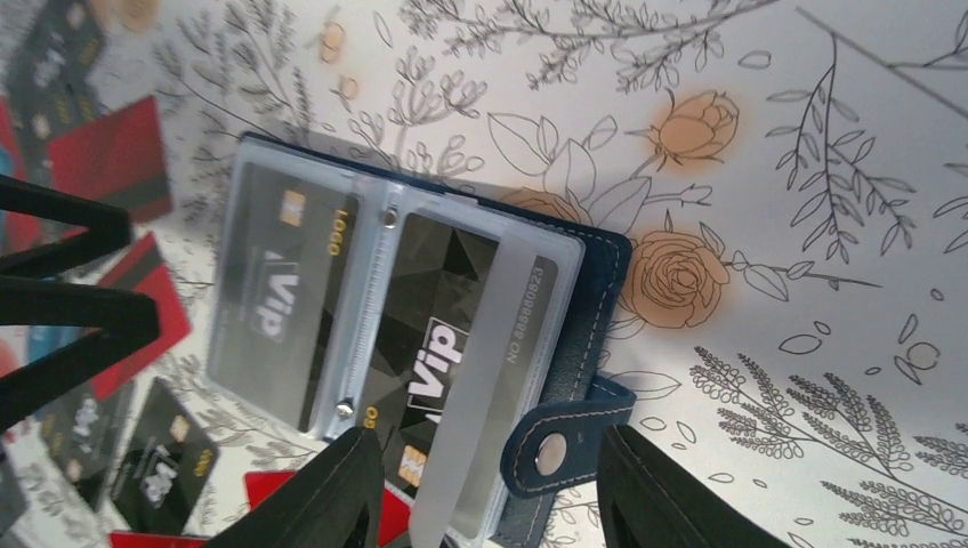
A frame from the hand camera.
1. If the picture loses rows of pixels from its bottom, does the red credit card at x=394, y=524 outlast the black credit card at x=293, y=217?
no
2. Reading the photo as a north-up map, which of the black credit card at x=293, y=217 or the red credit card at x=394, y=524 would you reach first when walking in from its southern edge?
the red credit card
